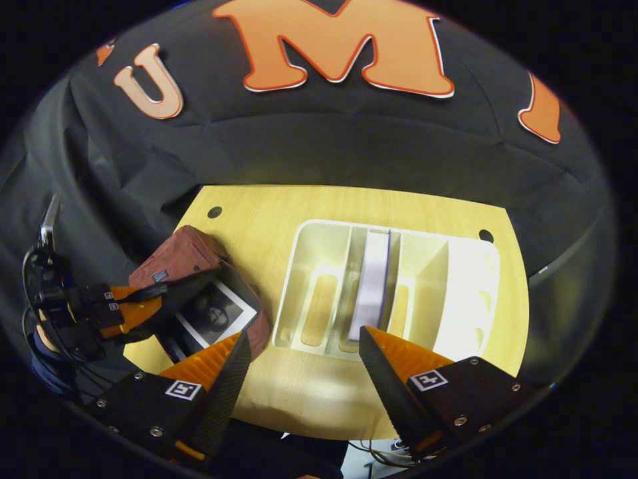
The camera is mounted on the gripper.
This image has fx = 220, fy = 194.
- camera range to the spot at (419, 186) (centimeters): 55.4
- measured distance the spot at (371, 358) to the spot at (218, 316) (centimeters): 40.7
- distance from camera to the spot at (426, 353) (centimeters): 9.5
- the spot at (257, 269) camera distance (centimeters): 51.7
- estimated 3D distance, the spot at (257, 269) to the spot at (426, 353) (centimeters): 47.4
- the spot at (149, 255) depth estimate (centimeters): 69.4
